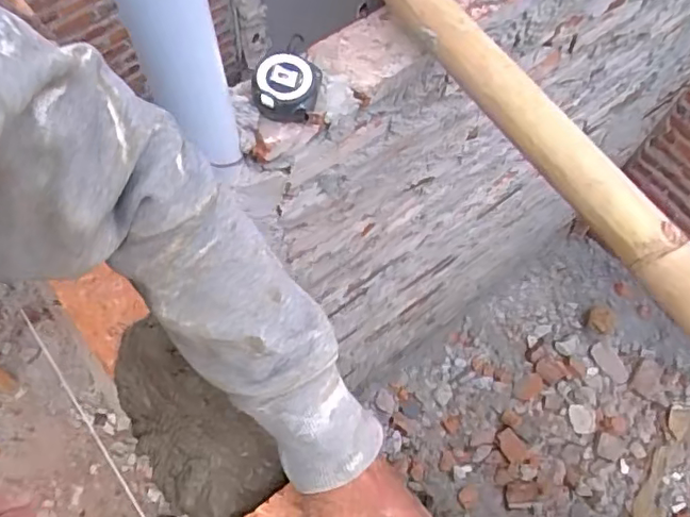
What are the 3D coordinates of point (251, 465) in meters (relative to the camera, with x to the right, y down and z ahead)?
(-0.070, 0.156, 0.460)

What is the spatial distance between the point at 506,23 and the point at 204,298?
2.392 ft

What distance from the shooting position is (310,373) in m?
0.356

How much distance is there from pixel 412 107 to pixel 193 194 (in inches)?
25.36

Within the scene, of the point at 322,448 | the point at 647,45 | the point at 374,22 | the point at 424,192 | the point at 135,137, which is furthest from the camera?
the point at 647,45

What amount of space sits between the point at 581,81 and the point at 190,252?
130.7cm

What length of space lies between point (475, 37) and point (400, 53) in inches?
5.23

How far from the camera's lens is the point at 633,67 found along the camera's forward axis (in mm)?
1632

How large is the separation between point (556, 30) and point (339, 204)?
48.5 cm

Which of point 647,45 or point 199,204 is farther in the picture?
point 647,45

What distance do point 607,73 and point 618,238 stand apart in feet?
3.463

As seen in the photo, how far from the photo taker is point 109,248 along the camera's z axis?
31.8cm

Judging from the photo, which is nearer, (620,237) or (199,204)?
(199,204)

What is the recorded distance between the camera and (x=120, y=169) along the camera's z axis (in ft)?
0.994

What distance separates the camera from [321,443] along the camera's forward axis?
1.192 feet

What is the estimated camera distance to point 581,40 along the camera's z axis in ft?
3.937

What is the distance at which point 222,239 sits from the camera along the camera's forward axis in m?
0.338

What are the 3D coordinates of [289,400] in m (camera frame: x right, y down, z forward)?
(-0.033, 0.084, 0.359)

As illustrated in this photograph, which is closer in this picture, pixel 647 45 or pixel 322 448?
pixel 322 448

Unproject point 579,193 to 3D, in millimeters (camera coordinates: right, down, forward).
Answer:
(242, -68, 628)

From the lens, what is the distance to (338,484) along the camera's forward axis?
361 mm

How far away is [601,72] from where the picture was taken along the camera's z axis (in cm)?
145.7

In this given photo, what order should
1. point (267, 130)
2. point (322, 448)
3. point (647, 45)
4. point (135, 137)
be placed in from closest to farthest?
point (135, 137) → point (322, 448) → point (267, 130) → point (647, 45)
